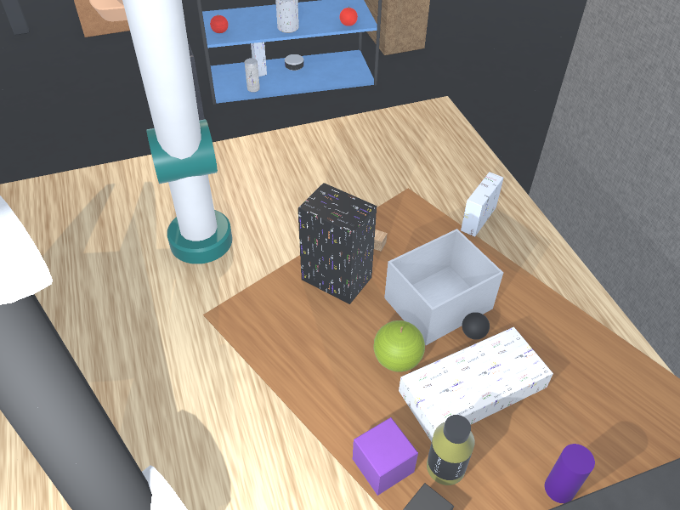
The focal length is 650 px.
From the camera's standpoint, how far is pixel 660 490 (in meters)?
0.786

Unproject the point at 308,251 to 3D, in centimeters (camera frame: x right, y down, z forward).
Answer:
(-4.6, -0.6, 96.2)

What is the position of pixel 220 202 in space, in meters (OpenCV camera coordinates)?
(-0.212, -0.093, 1.148)

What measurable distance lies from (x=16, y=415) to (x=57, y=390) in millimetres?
35

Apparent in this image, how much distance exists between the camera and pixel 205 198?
0.985 meters

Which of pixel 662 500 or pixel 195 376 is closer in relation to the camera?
pixel 662 500

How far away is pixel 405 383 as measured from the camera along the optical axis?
0.857 metres

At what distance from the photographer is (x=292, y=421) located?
859 mm

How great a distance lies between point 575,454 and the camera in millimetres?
743

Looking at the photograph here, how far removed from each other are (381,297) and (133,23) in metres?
0.527

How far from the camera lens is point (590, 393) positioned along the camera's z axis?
2.925ft

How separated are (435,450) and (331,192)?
1.258 ft

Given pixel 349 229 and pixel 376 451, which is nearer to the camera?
pixel 376 451

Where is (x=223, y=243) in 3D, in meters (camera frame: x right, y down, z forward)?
(-0.187, -0.018, 1.042)

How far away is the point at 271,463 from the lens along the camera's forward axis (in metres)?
0.818

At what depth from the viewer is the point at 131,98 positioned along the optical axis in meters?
2.718

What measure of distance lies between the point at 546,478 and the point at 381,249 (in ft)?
1.416

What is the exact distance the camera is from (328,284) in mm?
989

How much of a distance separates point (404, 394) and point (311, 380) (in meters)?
0.130

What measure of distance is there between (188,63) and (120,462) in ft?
1.490
